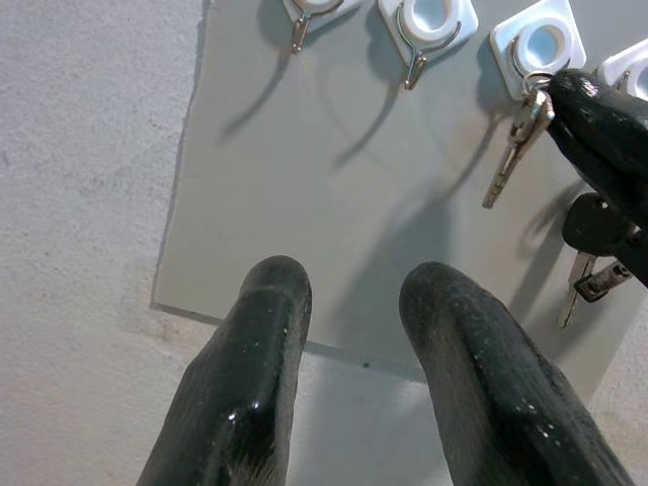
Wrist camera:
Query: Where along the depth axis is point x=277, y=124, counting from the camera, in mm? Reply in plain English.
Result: Point x=277, y=124 is at a depth of 227 millimeters.
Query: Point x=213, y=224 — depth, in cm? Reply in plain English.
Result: Point x=213, y=224 is at a depth of 24.3 centimeters.
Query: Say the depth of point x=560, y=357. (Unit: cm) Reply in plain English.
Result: Point x=560, y=357 has a depth from the camera of 26.7 centimeters.
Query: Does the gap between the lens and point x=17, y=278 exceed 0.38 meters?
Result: no
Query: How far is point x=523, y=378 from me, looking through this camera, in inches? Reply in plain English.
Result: Point x=523, y=378 is at a depth of 2.4 inches.
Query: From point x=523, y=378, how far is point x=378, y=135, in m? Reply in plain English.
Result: In the real scene, point x=523, y=378 and point x=378, y=135 are separated by 0.187 meters, point to point.
